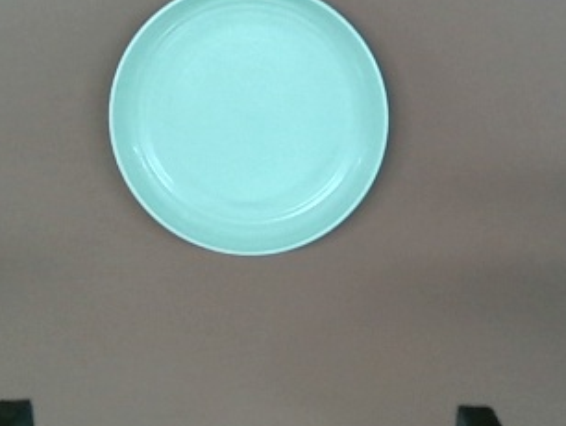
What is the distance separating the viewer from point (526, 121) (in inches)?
20.67

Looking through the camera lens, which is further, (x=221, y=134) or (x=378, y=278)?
(x=378, y=278)

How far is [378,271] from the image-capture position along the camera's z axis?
563mm

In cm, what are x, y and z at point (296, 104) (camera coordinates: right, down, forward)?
(1.0, -8.0, 52.0)

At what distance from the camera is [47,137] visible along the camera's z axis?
54.0 centimetres

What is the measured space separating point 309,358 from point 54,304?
0.208 metres

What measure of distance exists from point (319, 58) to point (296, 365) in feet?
0.813

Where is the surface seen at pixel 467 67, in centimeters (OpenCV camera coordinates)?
(13.5, -10.6, 51.5)

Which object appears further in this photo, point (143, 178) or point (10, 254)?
point (10, 254)

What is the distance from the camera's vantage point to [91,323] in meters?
0.584

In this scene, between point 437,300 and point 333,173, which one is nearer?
point 333,173

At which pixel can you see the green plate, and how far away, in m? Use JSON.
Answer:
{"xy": [250, 119], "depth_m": 0.525}

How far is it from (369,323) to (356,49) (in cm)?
21.8

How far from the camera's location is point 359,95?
509mm

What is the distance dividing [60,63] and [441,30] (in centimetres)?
28.0

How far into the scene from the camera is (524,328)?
574 millimetres

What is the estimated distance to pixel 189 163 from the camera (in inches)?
21.04

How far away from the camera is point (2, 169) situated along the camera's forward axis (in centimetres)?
54.8
